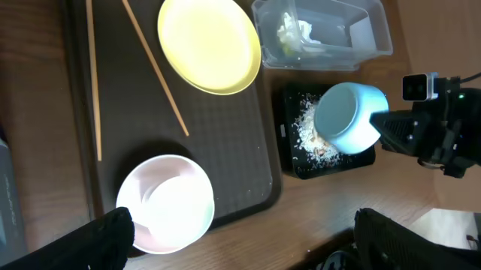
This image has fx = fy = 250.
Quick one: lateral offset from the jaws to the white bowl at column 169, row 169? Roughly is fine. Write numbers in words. Ninety-six millimetres left.
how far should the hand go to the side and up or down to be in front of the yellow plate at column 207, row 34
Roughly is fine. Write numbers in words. Fifty-nine millimetres left, forty-four millimetres up.
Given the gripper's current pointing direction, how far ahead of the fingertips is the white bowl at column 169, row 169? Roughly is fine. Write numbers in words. One hundred ninety-nine millimetres.
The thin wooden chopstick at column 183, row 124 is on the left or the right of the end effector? Left.
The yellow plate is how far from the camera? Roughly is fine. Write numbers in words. Four hundred thirteen millimetres.
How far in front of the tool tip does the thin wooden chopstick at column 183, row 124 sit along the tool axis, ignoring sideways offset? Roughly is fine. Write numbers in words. Two hundred seventy millimetres.
